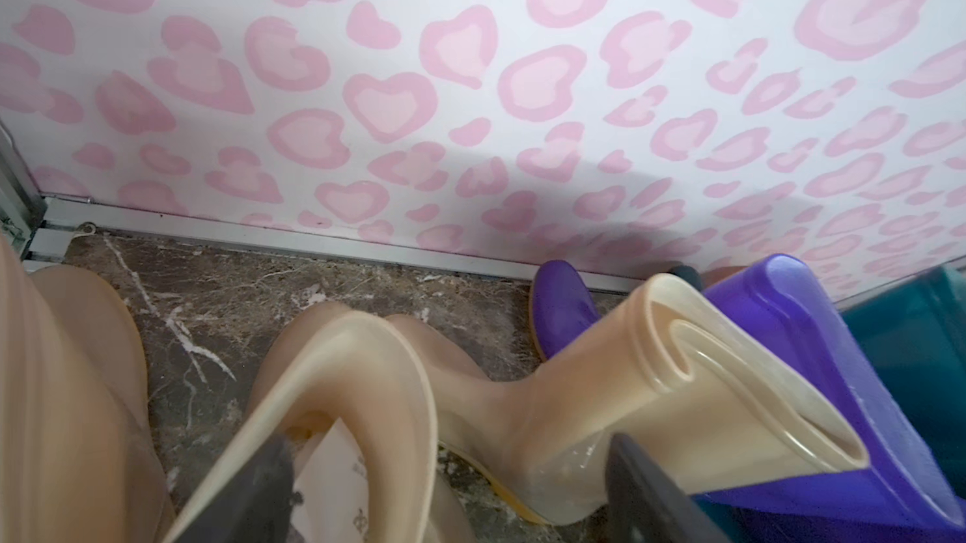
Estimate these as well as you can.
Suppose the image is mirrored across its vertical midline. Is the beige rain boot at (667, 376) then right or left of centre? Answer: Left
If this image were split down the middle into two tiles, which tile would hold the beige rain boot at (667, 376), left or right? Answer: Right
